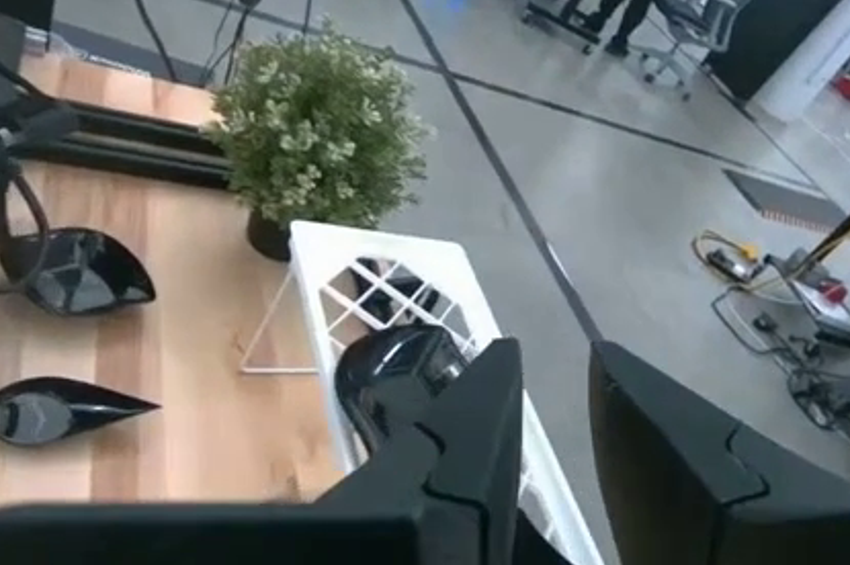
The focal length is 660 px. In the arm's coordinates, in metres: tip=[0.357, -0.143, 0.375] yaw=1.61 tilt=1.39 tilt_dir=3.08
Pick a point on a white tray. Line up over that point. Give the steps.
White tray: at (390, 299)
Spot straight below the gripper: below the picture
Error right in the picture ≈ 0.022 m
Error up in the picture ≈ 0.284 m
Picture right, in the arm's axes = (cos(yaw), sin(yaw)) = (cos(1.61), sin(1.61)) = (-0.039, 0.999)
Picture up, in the arm's axes = (-sin(yaw), cos(yaw)) = (-0.999, -0.039)
Move = error right × picture right + error up × picture up = 0.022 × (-0.039, 0.999) + 0.284 × (-0.999, -0.039) = (-0.285, 0.011) m
Goal = tip + move = (0.357, -0.143) + (-0.285, 0.011) = (0.072, -0.132) m
Length of the move = √((-0.285)² + 0.011²) = 0.285 m
Lined up already (within 0.02 m)? 0.285 ≥ 0.02, so no
